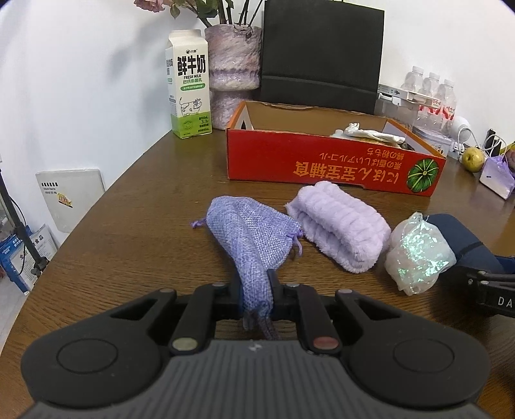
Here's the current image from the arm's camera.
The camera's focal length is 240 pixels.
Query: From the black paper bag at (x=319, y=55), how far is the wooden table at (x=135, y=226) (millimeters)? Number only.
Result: 452
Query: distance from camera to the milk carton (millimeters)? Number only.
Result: 402
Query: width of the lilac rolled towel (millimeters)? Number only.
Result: 58
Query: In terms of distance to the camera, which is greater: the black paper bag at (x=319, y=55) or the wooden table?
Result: black paper bag
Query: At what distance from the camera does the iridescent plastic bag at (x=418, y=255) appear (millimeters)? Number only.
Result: 147
